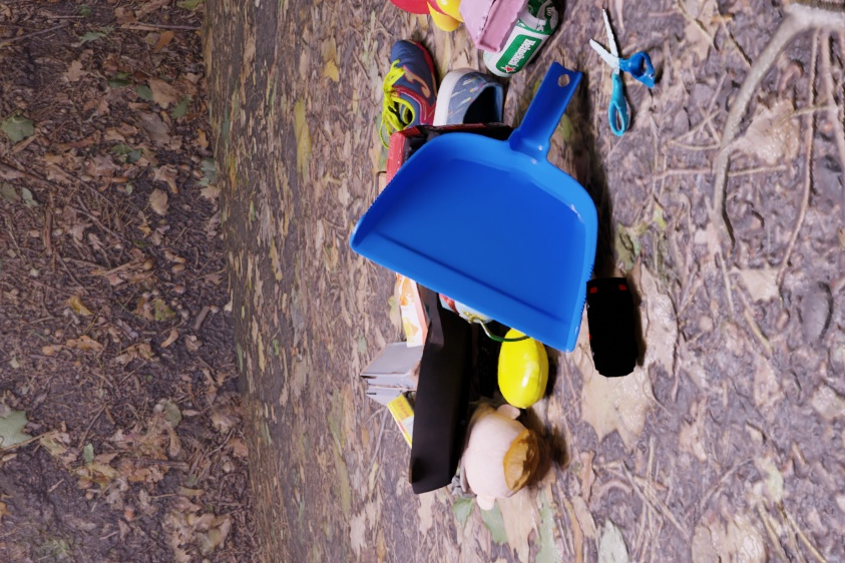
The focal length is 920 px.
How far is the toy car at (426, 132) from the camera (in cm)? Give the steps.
Opposite edges: (385, 173), (511, 127)
Real size across the line of sight ≈ 14.8 cm
Apparent size = sqrt((511 - 385)^2 + (173 - 127)^2) = 134 px
Depth = focal length * real size / apparent size = 920 * 14.8 / 134 = 101.6 cm
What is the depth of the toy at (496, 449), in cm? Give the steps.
Opposite edges: (516, 407), (483, 510)
Real size across the line of sight ≈ 12.2 cm
Apparent size = sqrt((516 - 483)^2 + (510 - 407)^2) = 108 px
Depth = focal length * real size / apparent size = 920 * 12.2 / 108 = 103.9 cm
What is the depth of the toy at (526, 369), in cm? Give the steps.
Opposite edges: (520, 332), (520, 408)
Real size across the line of sight ≈ 8.5 cm
Apparent size = 408 - 332 = 76 px
Depth = focal length * real size / apparent size = 920 * 8.5 / 76 = 102.9 cm
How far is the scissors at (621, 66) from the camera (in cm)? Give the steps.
Opposite edges: (602, 9), (629, 128)
Real size across the line of sight ≈ 11.2 cm
Apparent size = sqrt((629 - 602)^2 + (128 - 9)^2) = 122 px
Depth = focal length * real size / apparent size = 920 * 11.2 / 122 = 84.5 cm
